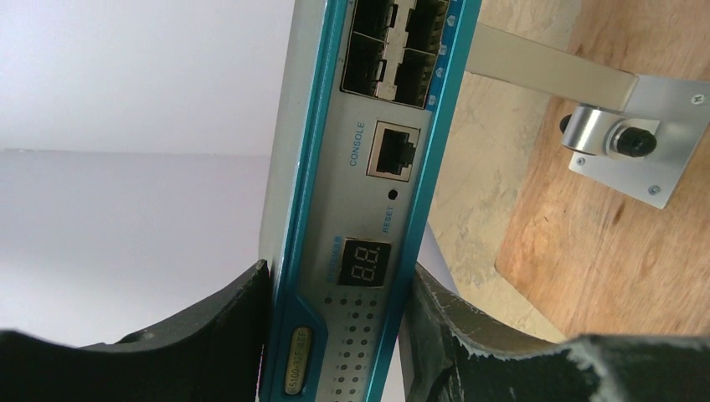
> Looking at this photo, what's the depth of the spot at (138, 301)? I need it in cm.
49 centimeters, roughly.
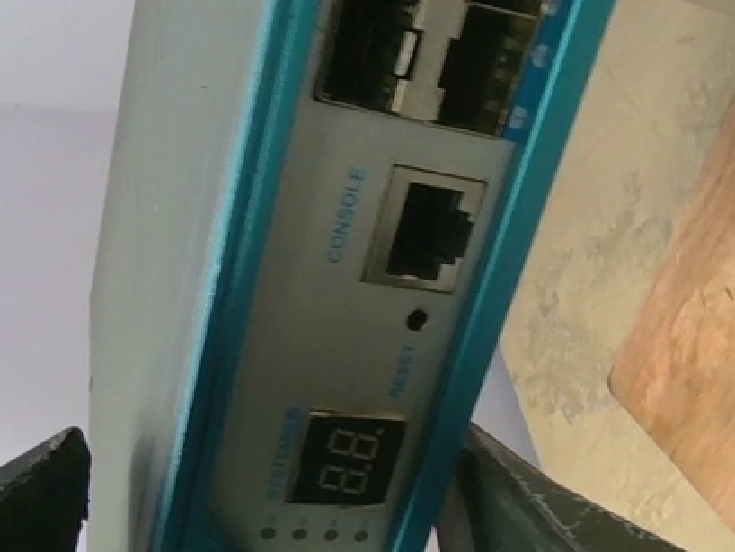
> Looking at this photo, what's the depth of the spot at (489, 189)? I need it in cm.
10 centimeters, roughly.
